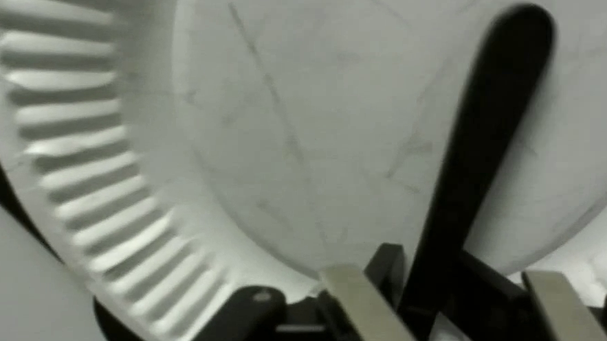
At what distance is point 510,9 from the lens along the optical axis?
128 millimetres

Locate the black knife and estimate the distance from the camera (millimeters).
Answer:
[483,124], 133 millimeters

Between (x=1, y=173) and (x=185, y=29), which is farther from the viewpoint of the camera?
(x=1, y=173)

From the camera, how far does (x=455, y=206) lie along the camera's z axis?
0.140 m

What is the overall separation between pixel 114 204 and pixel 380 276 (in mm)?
81

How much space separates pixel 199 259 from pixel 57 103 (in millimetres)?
61

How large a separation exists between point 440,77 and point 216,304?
10.0cm

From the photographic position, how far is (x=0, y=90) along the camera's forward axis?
13.2cm

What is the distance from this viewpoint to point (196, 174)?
15.0 centimetres

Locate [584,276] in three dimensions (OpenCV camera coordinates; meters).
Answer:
(0.089, 0.033, 0.153)

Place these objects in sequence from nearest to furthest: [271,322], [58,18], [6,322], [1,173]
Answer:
1. [271,322]
2. [58,18]
3. [1,173]
4. [6,322]

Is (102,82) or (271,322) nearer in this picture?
(271,322)

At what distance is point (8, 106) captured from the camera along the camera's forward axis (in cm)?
13.4

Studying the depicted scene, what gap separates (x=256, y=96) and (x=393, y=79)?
0.037 m

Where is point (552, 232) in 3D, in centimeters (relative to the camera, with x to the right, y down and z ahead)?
(7.7, 1.9, 15.2)

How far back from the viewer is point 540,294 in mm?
112

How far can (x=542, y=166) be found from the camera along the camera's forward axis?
14.4cm

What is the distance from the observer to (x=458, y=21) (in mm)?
130
